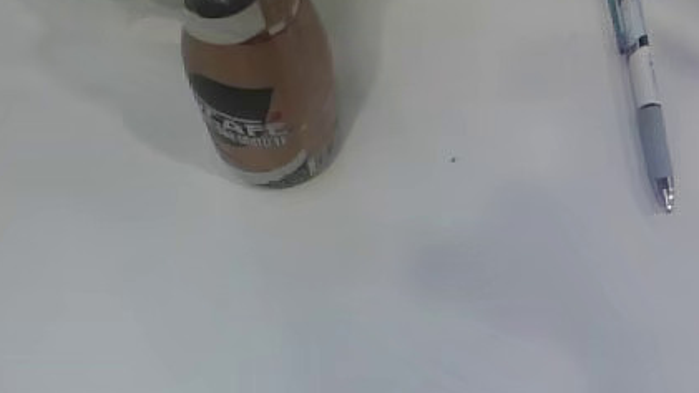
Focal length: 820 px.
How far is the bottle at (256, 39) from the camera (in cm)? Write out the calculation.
Real size ≈ 5.2 cm
Edge pixels: (183, 47), (324, 32)
Size in pixels = √((324 − 183)² + (47 − 32)²) = 142 px
Depth = focal length × real size / size in pixels = 820 × 5.2 / 142 = 30.0 cm
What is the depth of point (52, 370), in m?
0.347
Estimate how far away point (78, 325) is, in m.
0.354
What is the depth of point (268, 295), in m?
0.365
